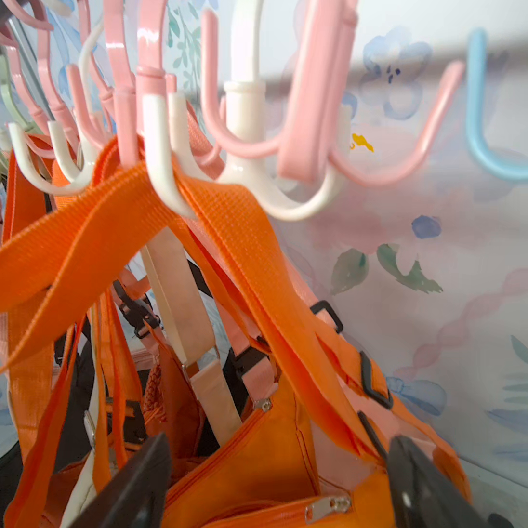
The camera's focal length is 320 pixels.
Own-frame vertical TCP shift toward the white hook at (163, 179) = Up
